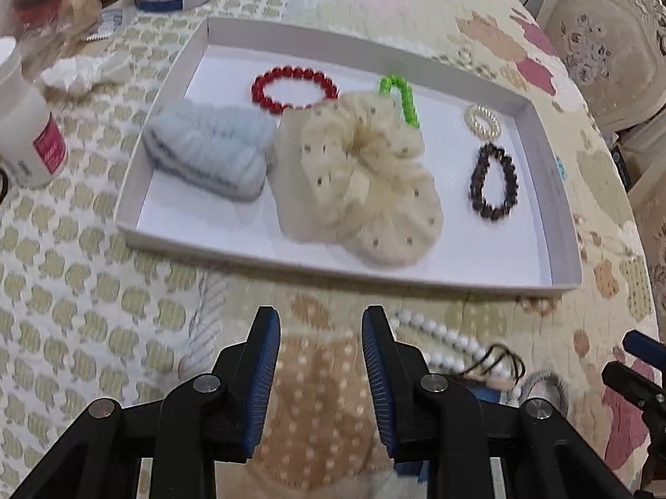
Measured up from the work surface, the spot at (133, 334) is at 0.0cm.
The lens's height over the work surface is 20.8cm.
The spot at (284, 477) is 0.0cm above the work surface.
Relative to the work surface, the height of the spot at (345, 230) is 2.1cm.
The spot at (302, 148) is 4.0cm above the work surface.
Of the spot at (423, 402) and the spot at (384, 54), the spot at (384, 54) is lower.
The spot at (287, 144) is 4.0cm above the work surface.
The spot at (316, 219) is 2.2cm above the work surface.
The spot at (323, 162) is 3.8cm above the work surface.
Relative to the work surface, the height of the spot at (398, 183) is 3.1cm.
